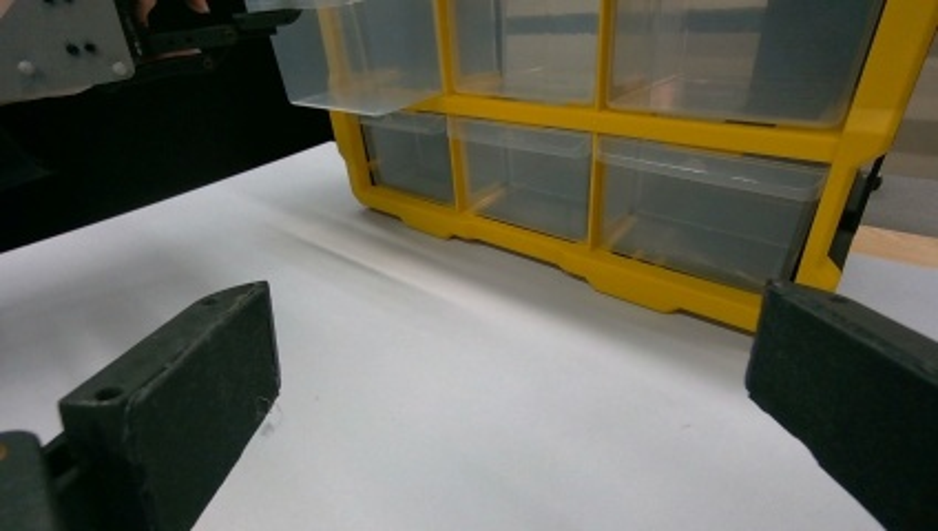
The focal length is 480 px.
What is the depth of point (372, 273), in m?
0.38
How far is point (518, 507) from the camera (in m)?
0.20
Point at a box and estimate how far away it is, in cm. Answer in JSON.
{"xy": [709, 213], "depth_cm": 27.4}
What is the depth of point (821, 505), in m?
0.19
